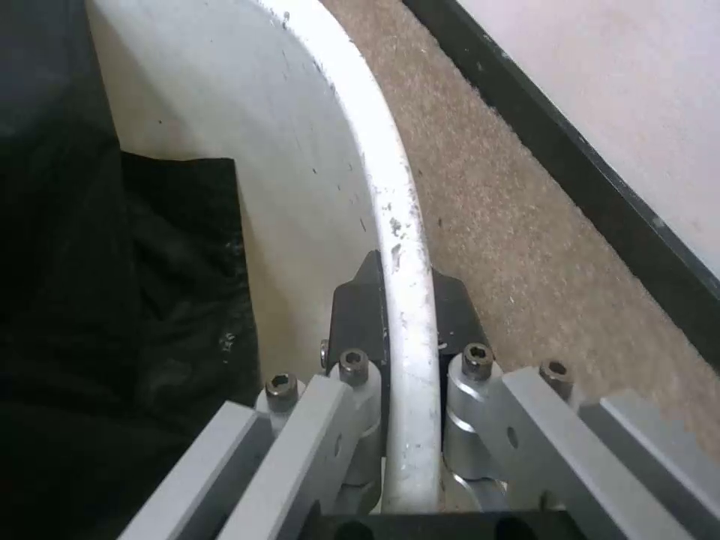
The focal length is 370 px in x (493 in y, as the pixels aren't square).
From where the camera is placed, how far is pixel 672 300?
35.1cm

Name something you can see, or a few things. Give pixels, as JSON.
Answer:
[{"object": "bin", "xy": [299, 149]}]

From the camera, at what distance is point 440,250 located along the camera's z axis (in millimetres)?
407
